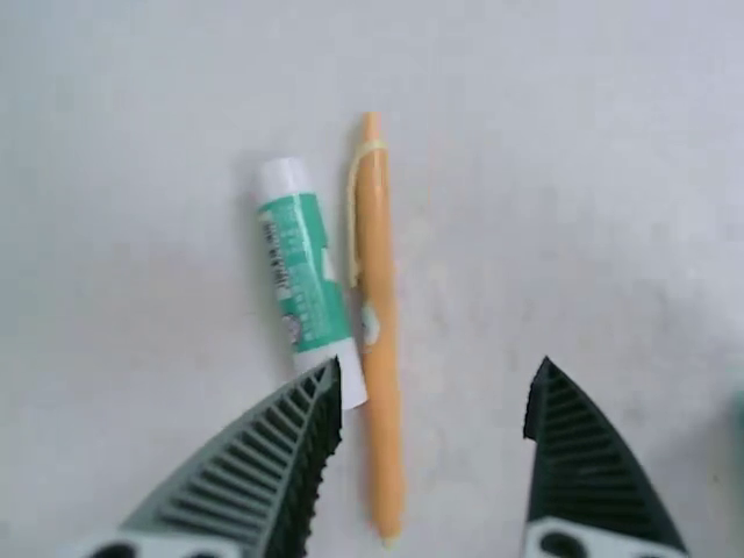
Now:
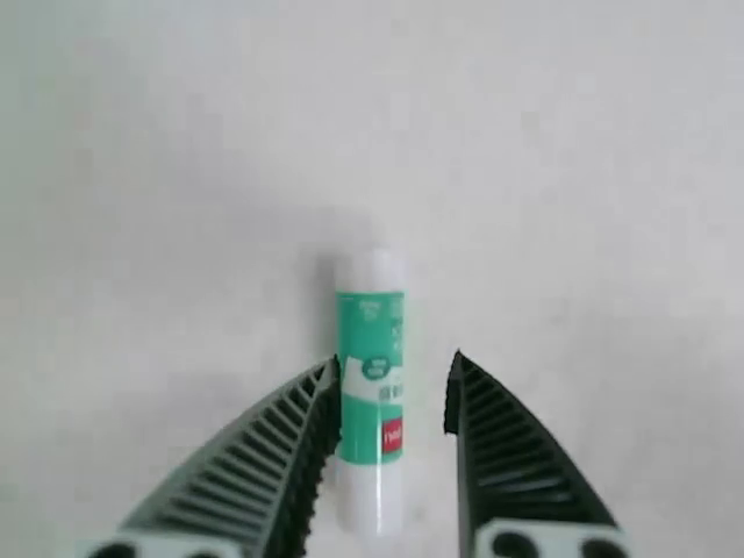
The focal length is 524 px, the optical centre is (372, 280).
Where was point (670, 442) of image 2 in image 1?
[557, 293]
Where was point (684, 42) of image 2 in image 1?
out of view
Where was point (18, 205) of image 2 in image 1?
out of view
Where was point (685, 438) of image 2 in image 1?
[570, 287]
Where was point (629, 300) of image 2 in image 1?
[484, 176]
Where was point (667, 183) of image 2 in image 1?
[491, 66]
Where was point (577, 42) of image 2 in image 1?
out of view
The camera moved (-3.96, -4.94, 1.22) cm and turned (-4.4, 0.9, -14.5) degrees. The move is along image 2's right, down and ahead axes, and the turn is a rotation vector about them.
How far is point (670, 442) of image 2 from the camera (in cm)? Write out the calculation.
Same point in image 1: (557, 293)
Lens distortion: small
Without the rotation = (557, 293) rotated by (4.4, -0.9, 14.5) degrees = (543, 298)
Disparity in y = 298 - 442 = -144 px
Pixels from centre = 298 - 280 = 18 px
Depth = (focal length * move down - pixels from centre * move ahead) / disparity = (524 * (-4.94) - 18 * 1.22) / (-144) = (-2588.56 - 21.96) / (-144) = -2610.52 / (-144) = 18.1 cm
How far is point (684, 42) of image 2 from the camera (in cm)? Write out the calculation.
Same point in image 1: out of view, so can't triangulate
Estimated depth: about 18.6 cm
